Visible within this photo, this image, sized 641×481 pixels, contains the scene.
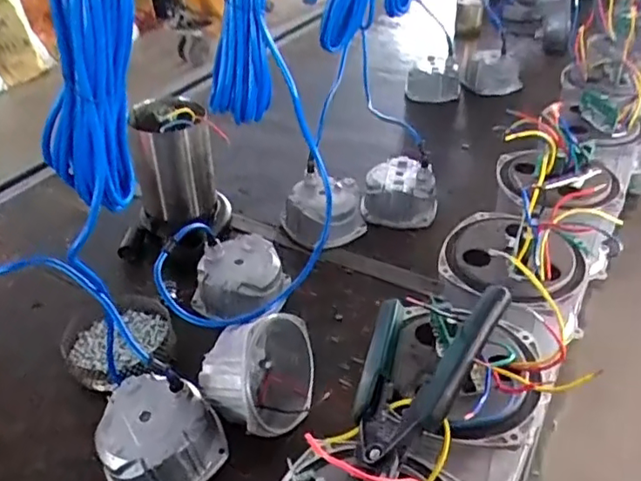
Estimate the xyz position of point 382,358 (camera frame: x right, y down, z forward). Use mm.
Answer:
(50, 94, 469)

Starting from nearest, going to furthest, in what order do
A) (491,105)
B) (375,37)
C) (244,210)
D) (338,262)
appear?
(338,262) → (244,210) → (491,105) → (375,37)

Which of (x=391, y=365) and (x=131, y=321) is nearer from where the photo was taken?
(x=391, y=365)

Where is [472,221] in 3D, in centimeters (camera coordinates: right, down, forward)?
(16.3, -2.0, 62.7)

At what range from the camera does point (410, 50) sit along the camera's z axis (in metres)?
1.76

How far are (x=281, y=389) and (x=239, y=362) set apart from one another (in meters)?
0.11

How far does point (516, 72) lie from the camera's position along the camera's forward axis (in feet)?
4.77

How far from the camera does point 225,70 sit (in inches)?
27.34

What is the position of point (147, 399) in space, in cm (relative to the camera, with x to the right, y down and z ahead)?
(-19.0, 17.4, 64.2)

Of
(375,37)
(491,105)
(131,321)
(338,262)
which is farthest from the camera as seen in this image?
(375,37)

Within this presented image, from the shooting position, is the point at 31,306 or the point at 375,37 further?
the point at 375,37

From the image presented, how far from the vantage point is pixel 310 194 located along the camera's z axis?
99.9 cm

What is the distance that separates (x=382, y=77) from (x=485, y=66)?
28.1 cm

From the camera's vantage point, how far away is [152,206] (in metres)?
0.98

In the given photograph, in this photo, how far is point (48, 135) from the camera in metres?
0.55

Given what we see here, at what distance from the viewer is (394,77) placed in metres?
1.63

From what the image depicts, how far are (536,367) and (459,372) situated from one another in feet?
0.27

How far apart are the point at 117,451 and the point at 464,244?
41.7 cm

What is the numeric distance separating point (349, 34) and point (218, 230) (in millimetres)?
404

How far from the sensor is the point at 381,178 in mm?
1016

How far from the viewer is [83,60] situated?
0.47m

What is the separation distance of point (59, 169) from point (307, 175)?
521 mm

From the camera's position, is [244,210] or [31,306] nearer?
[31,306]
